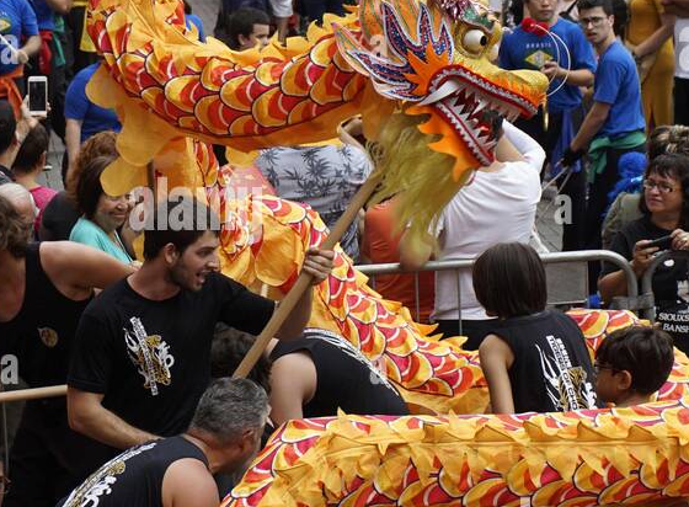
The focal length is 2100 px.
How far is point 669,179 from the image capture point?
29.2 ft

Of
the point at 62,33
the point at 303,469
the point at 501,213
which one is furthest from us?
the point at 62,33

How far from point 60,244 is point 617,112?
501 centimetres

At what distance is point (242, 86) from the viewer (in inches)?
280

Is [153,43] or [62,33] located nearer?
[153,43]

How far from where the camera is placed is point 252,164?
9.29 meters

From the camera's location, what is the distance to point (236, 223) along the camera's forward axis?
8156mm

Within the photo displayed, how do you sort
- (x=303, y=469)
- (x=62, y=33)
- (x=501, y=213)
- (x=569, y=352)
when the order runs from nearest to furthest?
(x=303, y=469) < (x=569, y=352) < (x=501, y=213) < (x=62, y=33)

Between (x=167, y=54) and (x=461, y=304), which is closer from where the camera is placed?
(x=167, y=54)

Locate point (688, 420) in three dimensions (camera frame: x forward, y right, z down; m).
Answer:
(6.29, 1.01, 0.49)

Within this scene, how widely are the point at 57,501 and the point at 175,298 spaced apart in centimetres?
95

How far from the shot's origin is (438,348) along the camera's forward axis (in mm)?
8302

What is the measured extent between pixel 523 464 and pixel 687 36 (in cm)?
783

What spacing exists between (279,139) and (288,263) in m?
1.12

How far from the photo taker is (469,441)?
243 inches

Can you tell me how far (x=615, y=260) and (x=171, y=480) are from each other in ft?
11.1

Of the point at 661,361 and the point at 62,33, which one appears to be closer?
the point at 661,361

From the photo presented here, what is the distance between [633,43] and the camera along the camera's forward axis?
45.9 ft

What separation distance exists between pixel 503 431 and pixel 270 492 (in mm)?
728

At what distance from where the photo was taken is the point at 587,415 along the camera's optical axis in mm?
6294

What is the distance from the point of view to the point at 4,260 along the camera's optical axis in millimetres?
7406

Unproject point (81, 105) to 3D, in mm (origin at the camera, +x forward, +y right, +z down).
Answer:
(12054, -1514, -856)

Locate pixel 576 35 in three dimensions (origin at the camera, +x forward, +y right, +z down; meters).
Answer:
(12.69, 1.38, -1.31)
